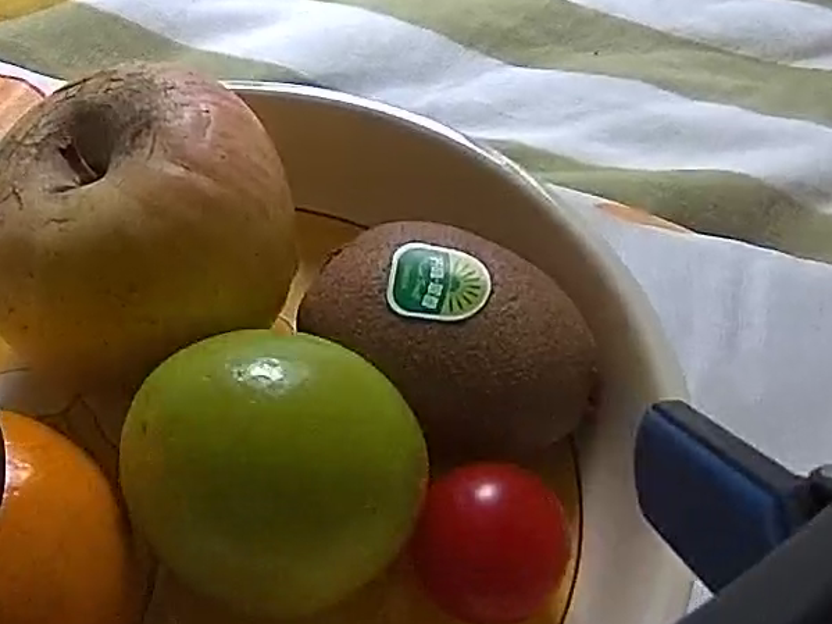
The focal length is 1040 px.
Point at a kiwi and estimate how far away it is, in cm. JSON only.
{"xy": [449, 327], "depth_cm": 20.5}
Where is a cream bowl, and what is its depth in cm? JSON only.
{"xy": [631, 288], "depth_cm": 21.8}
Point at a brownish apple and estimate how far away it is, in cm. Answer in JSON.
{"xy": [132, 218], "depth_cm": 19.5}
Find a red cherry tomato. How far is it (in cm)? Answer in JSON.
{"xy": [492, 535], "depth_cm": 18.4}
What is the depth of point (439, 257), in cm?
21.5
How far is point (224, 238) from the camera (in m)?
0.200
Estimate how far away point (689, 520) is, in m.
0.113
